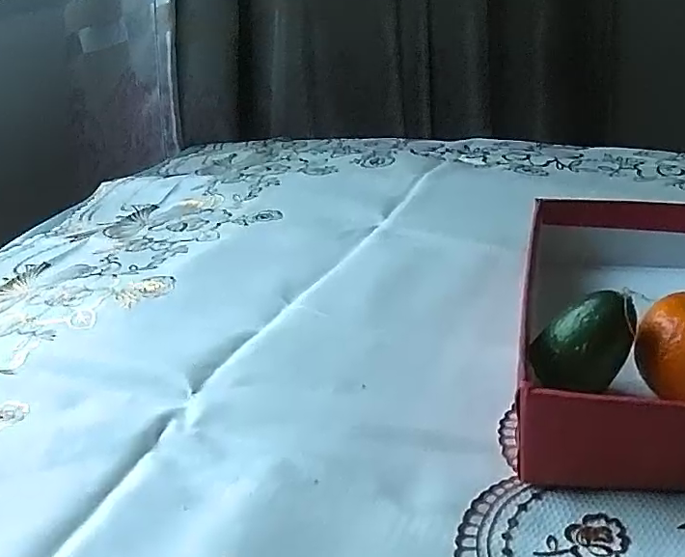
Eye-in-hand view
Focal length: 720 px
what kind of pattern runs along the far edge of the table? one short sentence It's a floral pattern with curling vines.
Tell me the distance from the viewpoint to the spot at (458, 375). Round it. 0.27 m
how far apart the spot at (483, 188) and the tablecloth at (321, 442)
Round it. 0.28 m
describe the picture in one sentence A table with a pale patterned cloth has an open red box at the right holding a dark green fruit-like item and an orange one, with dark curtains behind.
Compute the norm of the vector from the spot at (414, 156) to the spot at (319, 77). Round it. 0.30 m
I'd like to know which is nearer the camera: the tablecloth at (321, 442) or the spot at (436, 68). The tablecloth at (321, 442)
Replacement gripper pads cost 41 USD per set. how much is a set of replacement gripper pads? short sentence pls A set costs 41 USD.
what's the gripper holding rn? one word Nothing
